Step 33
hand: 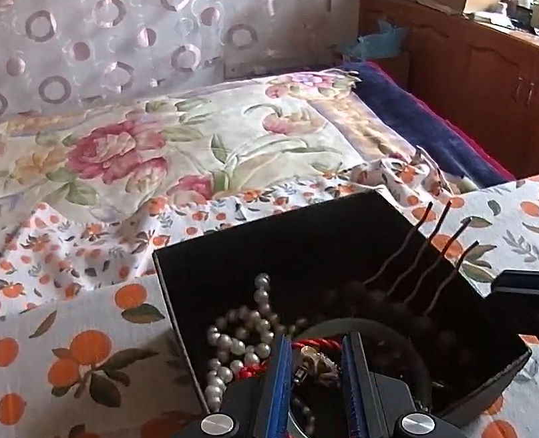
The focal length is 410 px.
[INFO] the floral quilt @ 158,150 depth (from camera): 961 mm
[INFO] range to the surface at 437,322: 177 mm
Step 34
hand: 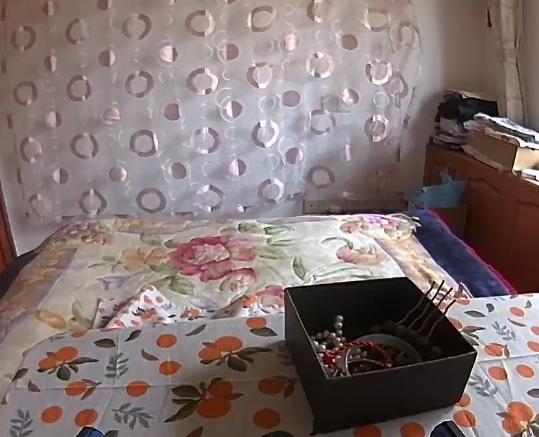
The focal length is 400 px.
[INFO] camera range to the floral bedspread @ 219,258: 1195 mm
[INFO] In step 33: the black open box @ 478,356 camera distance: 160 mm
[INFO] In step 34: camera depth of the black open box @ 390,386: 255 mm
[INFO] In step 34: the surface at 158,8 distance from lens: 1825 mm
